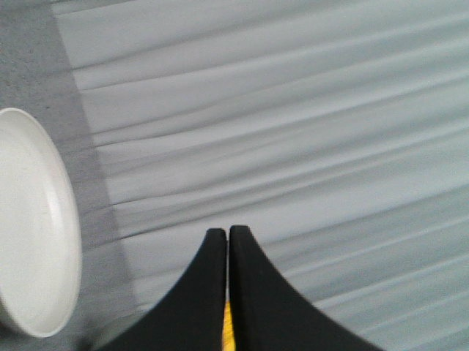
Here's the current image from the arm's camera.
Is the gap between the fingertips and the white plate at column 34, row 233 smaller than 200 mm? Return JSON.
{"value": false}
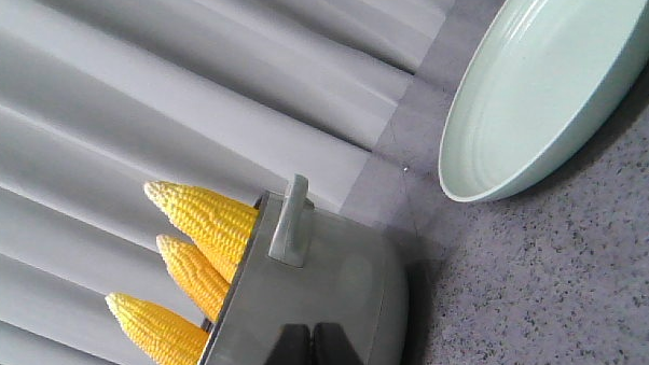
Is the gap between the fingertips and the pot at column 333, row 302 smaller than 90 mm? Return JSON.
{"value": false}
